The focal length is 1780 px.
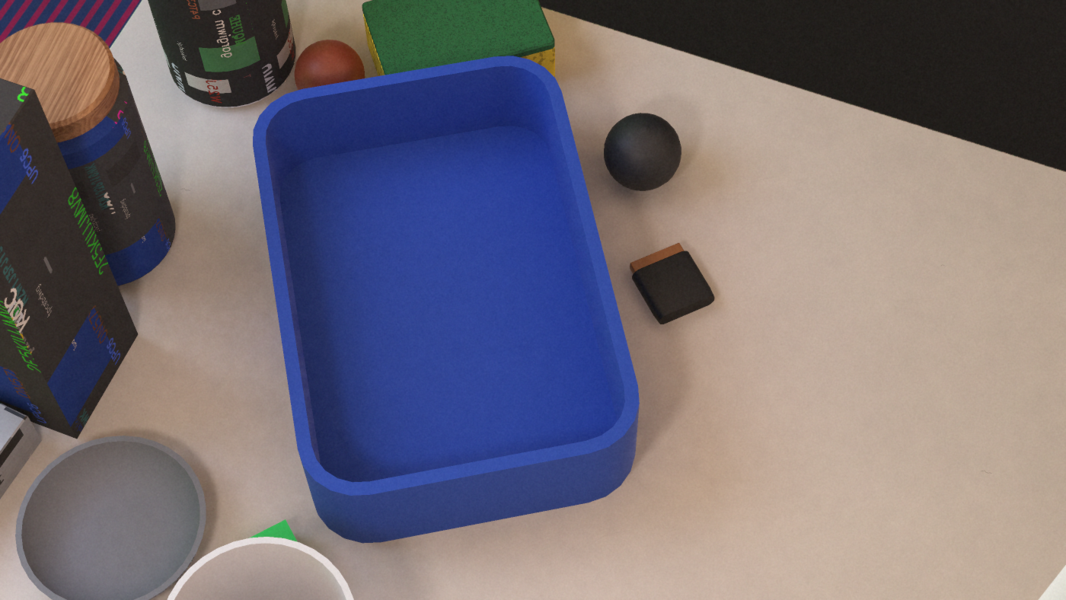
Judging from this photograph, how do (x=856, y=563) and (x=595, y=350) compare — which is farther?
(x=595, y=350)

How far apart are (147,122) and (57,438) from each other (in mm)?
202

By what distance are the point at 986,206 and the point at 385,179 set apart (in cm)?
33.3

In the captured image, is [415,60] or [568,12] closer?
[415,60]

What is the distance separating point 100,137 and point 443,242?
20.3 cm

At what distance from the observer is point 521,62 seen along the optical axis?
967 mm

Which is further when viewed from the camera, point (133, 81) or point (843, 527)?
point (133, 81)

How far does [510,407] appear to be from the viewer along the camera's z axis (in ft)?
3.028

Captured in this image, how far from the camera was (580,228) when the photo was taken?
92.5 cm

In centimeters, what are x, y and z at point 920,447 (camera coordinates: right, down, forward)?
(19.8, 7.5, 91.1)

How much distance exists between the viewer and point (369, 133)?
995 millimetres

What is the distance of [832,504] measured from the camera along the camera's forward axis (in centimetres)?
89.6

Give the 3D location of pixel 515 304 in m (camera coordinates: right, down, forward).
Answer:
(-0.009, 0.003, 0.954)

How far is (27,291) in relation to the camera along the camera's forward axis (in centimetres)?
81.7

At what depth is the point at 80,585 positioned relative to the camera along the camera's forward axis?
87.4 centimetres

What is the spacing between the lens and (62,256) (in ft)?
2.752

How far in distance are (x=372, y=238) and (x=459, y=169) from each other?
6.5 cm
